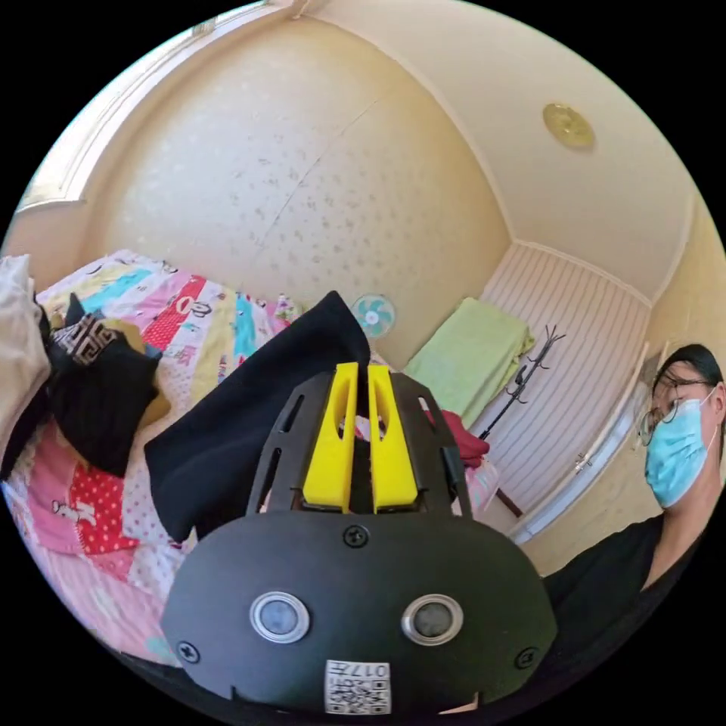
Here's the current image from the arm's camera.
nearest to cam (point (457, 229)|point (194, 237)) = point (194, 237)
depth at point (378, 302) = 184 centimetres
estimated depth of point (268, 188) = 111 centimetres
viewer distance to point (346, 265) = 177 centimetres
